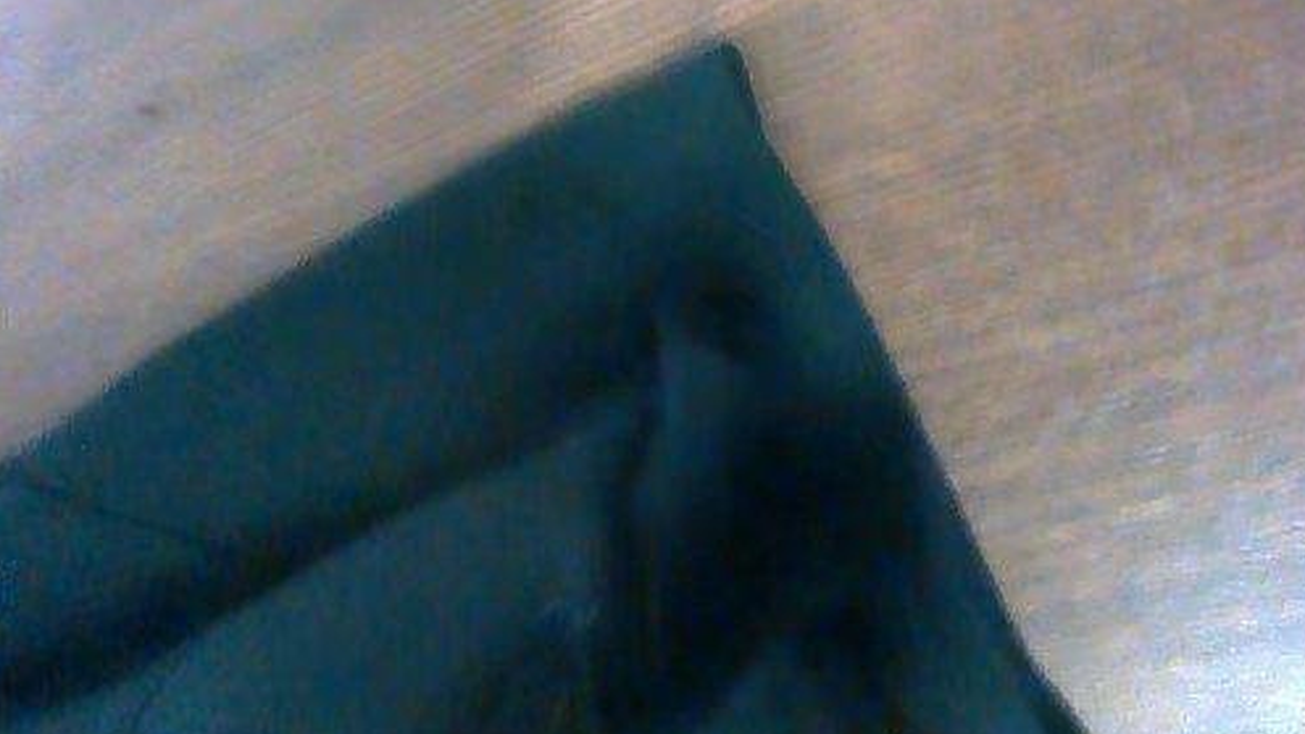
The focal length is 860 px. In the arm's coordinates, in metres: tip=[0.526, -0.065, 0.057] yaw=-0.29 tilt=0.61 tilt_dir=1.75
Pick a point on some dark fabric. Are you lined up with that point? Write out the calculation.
Dark fabric: at (495, 540)
Going straight down, the gripper lands at: (786, 566)
Gap right in the picture ≈ -0.058 m
Gap up in the picture ≈ 0.002 m
Picture right, in the arm's axes = (cos(yaw), sin(yaw)) = (cos(-0.29), sin(-0.29)) = (0.958, -0.286)
Picture up, in the arm's axes = (-sin(yaw), cos(yaw)) = (0.286, 0.958)
Move = gap right × picture right + gap up × picture up = -0.058 × (0.958, -0.286) + 0.002 × (0.286, 0.958) = (-0.055, 0.019) m
New position = tip + move = (0.526, -0.065) + (-0.055, 0.019) = (0.471, -0.046) m
Distance to move = √((-0.055)² + 0.019²) = 0.058 m
Lined up (within 0.02 m)? 0.058 ≥ 0.02, so no
